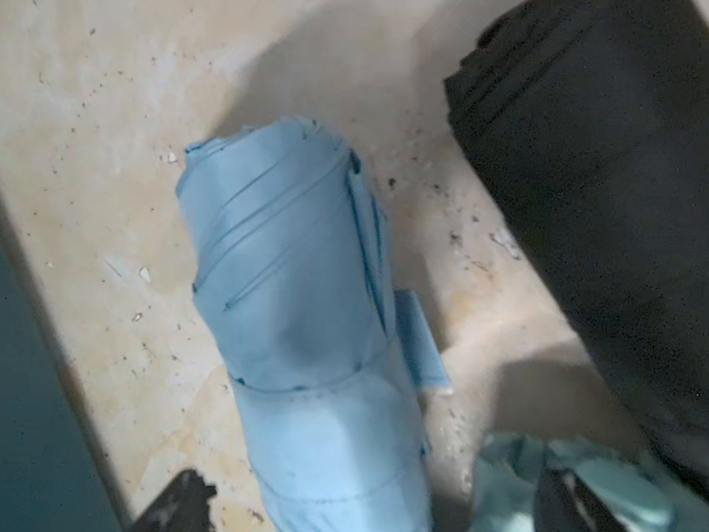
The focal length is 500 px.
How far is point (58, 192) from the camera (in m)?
0.200
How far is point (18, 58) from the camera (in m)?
0.201
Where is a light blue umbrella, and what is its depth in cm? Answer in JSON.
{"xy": [325, 346], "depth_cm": 12.1}
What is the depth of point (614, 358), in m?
0.123
